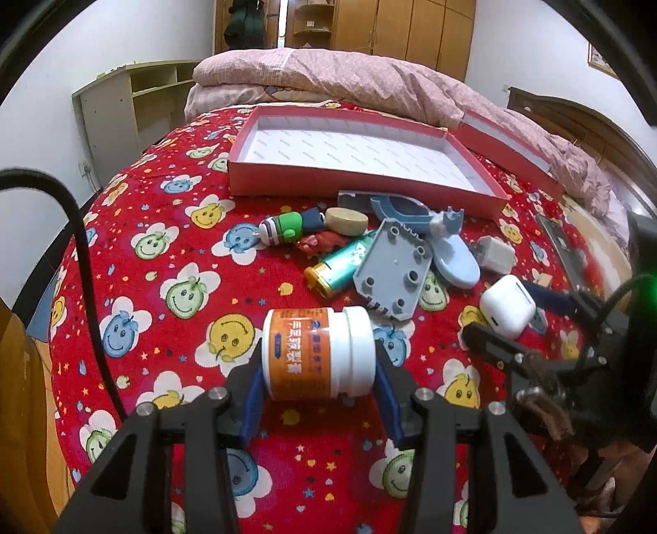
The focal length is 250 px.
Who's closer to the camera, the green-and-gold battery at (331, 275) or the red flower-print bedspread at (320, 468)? The red flower-print bedspread
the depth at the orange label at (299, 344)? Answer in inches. 3.6 in
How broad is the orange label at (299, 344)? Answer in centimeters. 2.3 cm
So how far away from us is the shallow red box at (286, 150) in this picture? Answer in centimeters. 25.0 cm
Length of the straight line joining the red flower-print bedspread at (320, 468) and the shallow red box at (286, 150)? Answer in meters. 0.281 m
